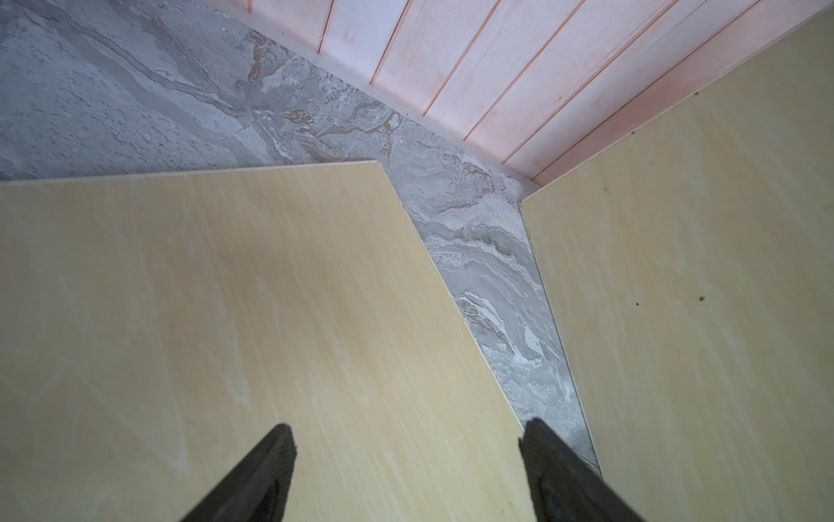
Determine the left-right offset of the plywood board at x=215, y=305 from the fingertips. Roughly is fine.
0.12 metres left
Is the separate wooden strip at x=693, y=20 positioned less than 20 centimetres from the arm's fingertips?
No
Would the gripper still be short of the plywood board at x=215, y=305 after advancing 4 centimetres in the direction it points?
Yes
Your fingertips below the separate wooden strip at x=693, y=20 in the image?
Yes
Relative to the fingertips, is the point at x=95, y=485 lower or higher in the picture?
Lower
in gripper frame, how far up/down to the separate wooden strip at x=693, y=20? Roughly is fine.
0.16 metres up
